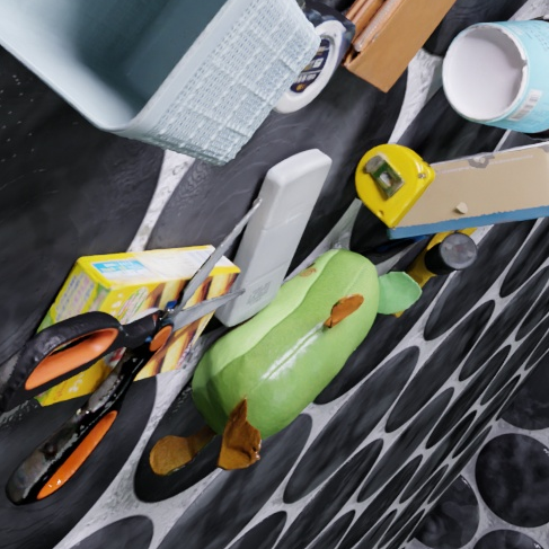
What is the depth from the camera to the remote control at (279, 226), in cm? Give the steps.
Edges: (307, 150), (234, 326)
True size across the view ≈ 13.8 cm
Size in the image = sqrt((307 - 234)^2 + (326 - 150)^2) = 191 px
Focal length ≈ 1030 px
Depth = focal length * true size / size in the image = 1030 * 13.8 / 191 = 74.4 cm
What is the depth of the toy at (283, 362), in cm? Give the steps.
Edges: (160, 475), (373, 263)
True size across the view ≈ 23.9 cm
Size in the image = sqrt((373 - 160)^2 + (475 - 263)^2) = 301 px
Depth = focal length * true size / size in the image = 1030 * 23.9 / 301 = 81.8 cm
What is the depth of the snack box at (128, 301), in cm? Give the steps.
Edges: (40, 325), (239, 271)
True size across the view ≈ 12.9 cm
Size in the image = sqrt((239 - 40)^2 + (325 - 271)^2) = 206 px
Depth = focal length * true size / size in the image = 1030 * 12.9 / 206 = 64.5 cm
